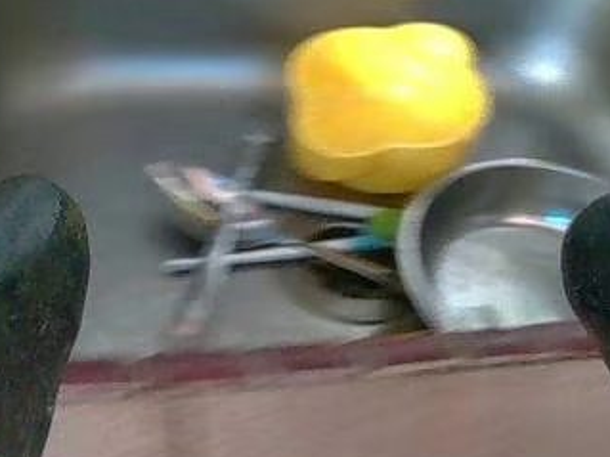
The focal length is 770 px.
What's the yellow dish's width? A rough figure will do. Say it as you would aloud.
eleven centimetres

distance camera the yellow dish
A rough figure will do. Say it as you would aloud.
forty-one centimetres

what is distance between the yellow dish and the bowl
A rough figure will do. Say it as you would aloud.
ten centimetres

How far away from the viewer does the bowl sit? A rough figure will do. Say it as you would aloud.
thirty-eight centimetres

